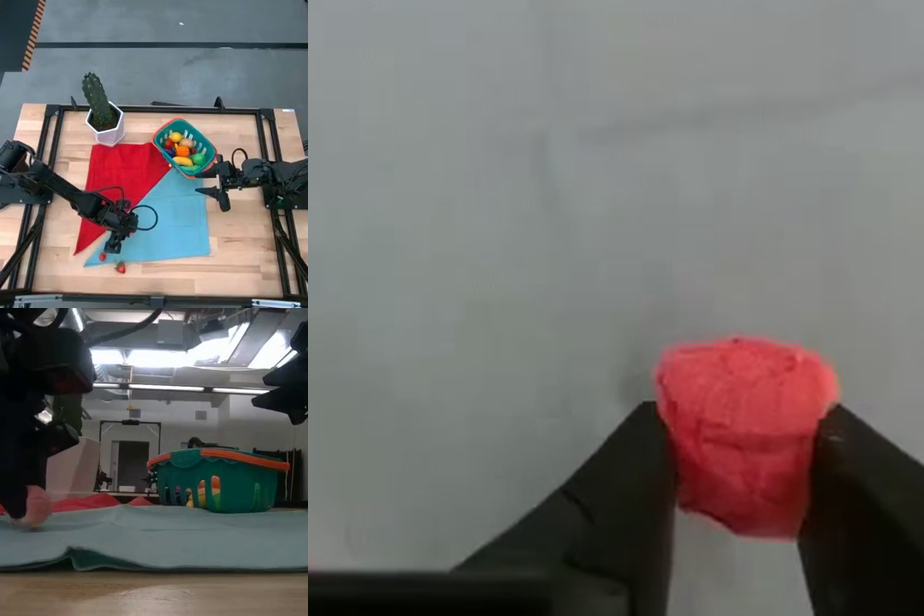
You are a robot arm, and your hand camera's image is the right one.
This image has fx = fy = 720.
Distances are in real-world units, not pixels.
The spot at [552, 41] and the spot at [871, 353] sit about 3 in from each other.
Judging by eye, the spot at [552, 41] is 5 in from the camera.
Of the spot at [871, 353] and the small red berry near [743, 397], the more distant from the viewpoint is the spot at [871, 353].
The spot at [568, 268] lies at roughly 4 in from the camera.
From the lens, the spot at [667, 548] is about 4 in away.
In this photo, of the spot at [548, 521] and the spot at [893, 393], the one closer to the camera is the spot at [548, 521].
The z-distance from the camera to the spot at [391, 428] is 4 in.
